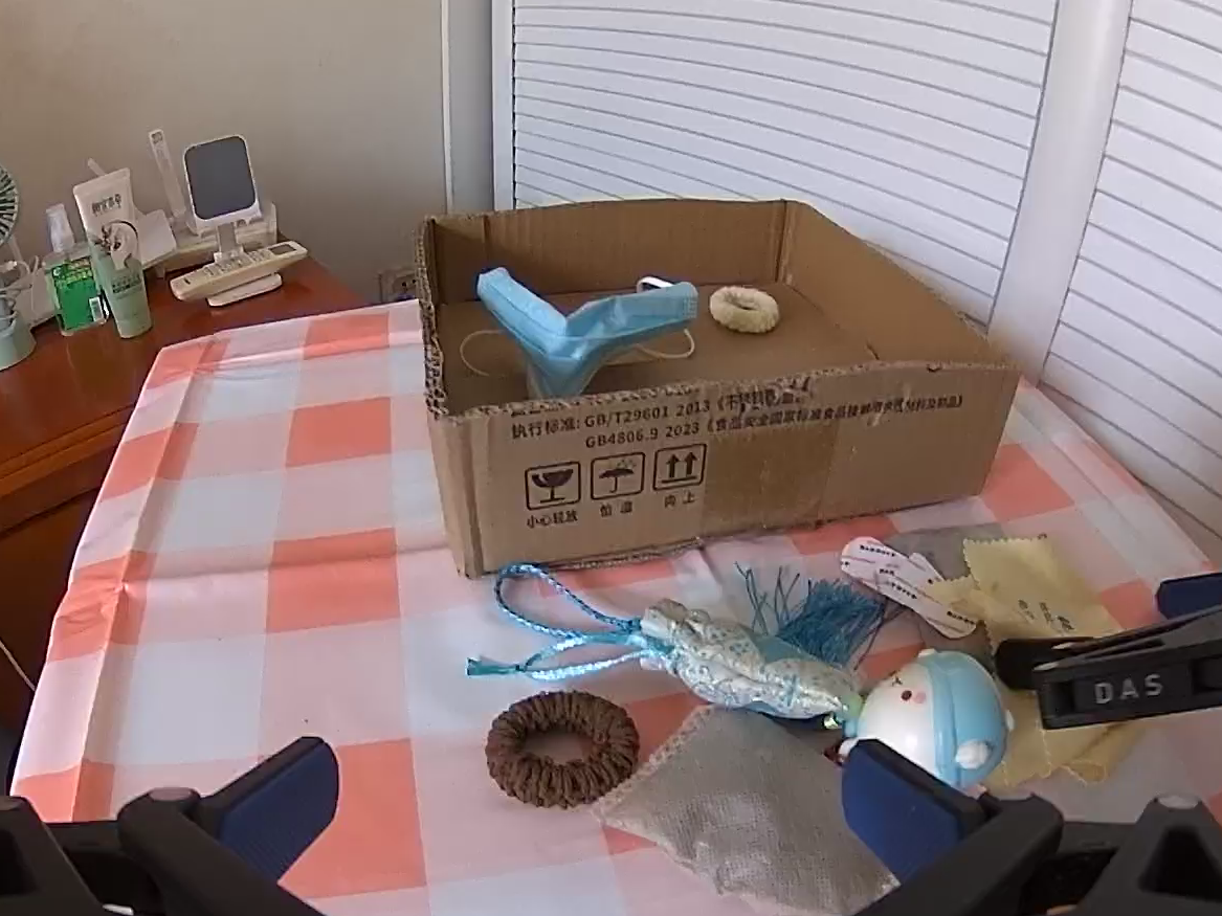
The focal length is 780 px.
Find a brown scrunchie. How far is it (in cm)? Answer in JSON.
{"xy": [543, 781], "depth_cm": 23.2}
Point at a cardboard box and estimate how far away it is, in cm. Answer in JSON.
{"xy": [869, 403], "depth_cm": 29.4}
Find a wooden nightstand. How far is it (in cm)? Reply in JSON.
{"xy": [14, 450], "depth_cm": 48.4}
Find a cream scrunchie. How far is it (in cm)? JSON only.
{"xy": [741, 309], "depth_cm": 44.4}
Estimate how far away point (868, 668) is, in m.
0.283
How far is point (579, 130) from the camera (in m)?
0.842
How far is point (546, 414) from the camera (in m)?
0.263
